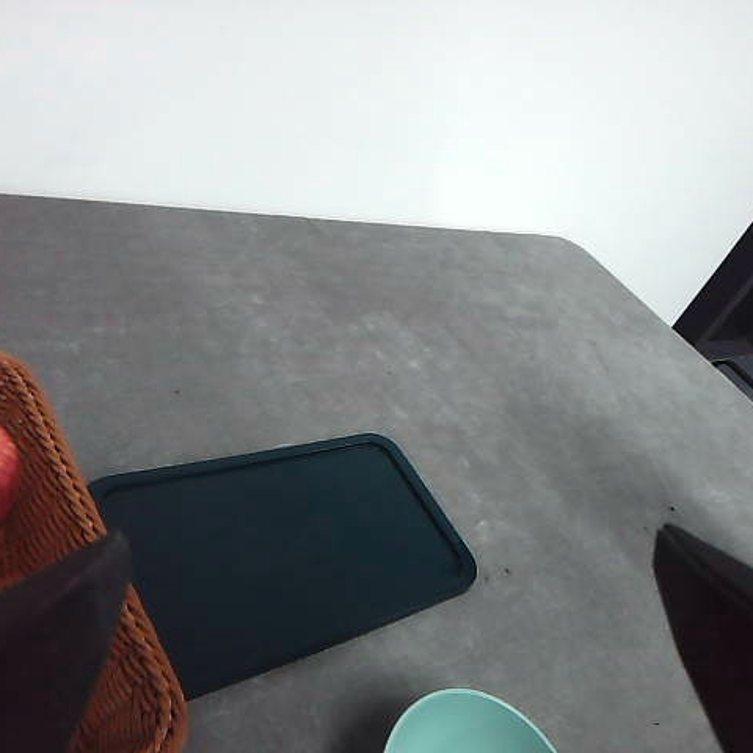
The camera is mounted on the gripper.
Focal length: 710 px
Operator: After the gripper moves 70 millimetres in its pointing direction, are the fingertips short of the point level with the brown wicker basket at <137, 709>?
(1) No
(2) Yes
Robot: 2
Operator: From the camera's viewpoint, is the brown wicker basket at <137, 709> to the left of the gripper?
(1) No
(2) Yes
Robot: 2
